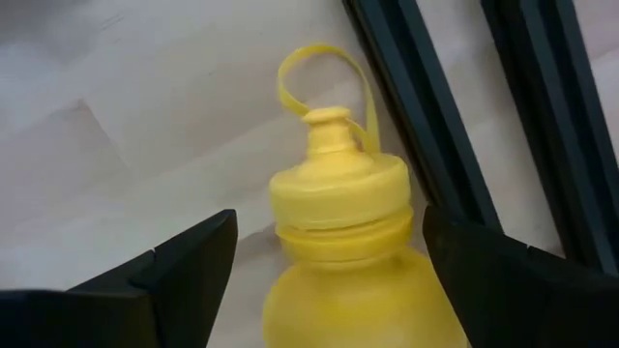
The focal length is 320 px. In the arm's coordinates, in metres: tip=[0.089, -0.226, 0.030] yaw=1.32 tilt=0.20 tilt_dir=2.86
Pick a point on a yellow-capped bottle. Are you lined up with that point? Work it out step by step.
Yellow-capped bottle: pixel (358, 298)
Spot straight below the gripper: (337, 224)
Error right in the picture ≈ 0.006 m
Error up in the picture ≈ -0.020 m
Picture right, in the arm's axes = (cos(yaw), sin(yaw)) = (cos(1.32), sin(1.32)) = (0.248, 0.969)
Picture up, in the arm's axes = (-sin(yaw), cos(yaw)) = (-0.969, 0.248)
Move = error right × picture right + error up × picture up = 0.006 × (0.248, 0.969) + (-0.020) × (-0.969, 0.248) = (0.021, 0.001) m
Target = tip + move = (0.089, -0.226) + (0.021, 0.001) = (0.110, -0.225) m
Distance to move = √(0.021² + 0.001²) = 0.021 m
Lined up (within 0.02 m)? 0.021 ≥ 0.02, so no
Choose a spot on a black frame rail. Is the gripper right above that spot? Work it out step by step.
Black frame rail: pixel (534, 24)
Spot straight below the gripper: (337, 224)
Error right in the picture ≈ 0.077 m
Error up in the picture ≈ 0.073 m
Picture right, in the arm's axes = (cos(yaw), sin(yaw)) = (cos(1.32), sin(1.32)) = (0.248, 0.969)
Picture up, in the arm's axes = (-sin(yaw), cos(yaw)) = (-0.969, 0.248)
Move = error right × picture right + error up × picture up = 0.077 × (0.248, 0.969) + 0.073 × (-0.969, 0.248) = (-0.052, 0.093) m
Target = tip + move = (0.089, -0.226) + (-0.052, 0.093) = (0.037, -0.133) m
Distance to move = √((-0.052)² + 0.093²) = 0.107 m
Lined up (within 0.02 m)? 0.107 ≥ 0.02, so no
